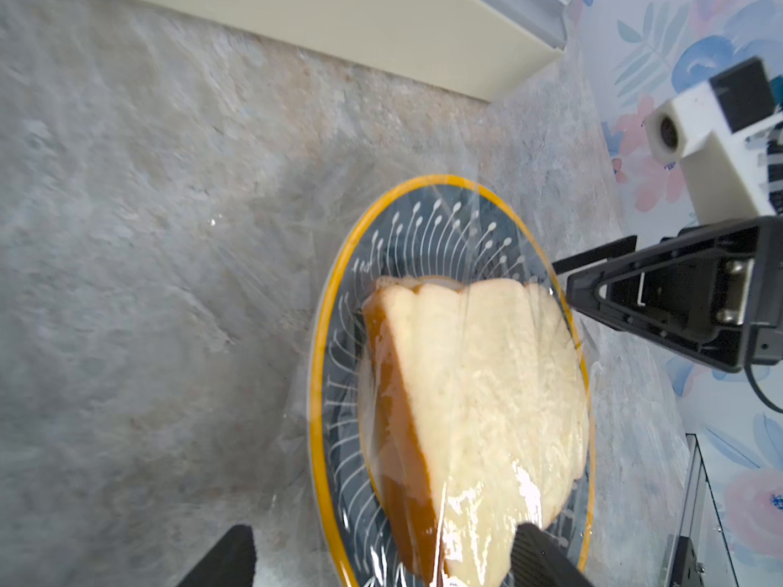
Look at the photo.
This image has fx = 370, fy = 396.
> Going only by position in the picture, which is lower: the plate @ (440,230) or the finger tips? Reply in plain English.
The finger tips are lower in the picture.
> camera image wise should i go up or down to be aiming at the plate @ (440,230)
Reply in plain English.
It's up.
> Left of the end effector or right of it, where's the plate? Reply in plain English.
Right, judging by the image.
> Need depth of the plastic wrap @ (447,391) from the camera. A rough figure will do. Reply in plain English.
Around 6 in.
